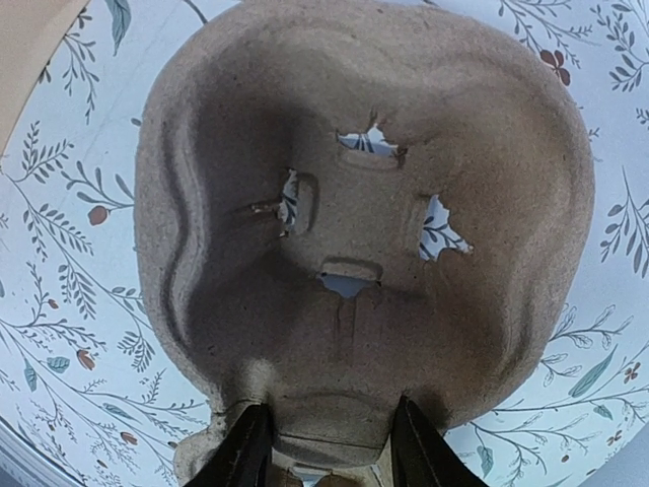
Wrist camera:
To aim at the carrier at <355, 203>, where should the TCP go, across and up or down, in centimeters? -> 0.8 cm to the right; 5.3 cm up
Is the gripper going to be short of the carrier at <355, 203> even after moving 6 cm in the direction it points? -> no
